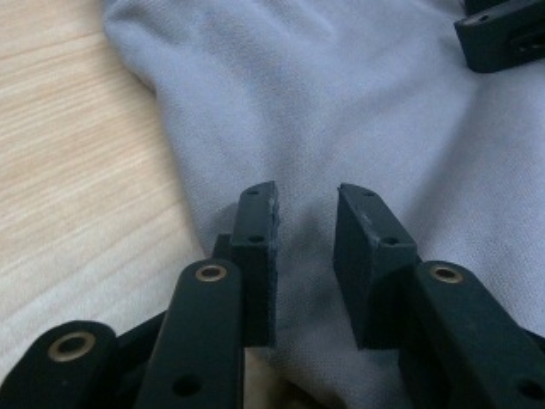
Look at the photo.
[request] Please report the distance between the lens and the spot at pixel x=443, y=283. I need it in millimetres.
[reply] 67mm
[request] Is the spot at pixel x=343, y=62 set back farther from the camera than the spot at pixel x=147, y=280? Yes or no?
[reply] Yes
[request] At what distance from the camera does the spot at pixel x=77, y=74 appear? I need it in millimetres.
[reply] 143mm
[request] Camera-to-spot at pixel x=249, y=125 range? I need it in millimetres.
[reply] 121mm
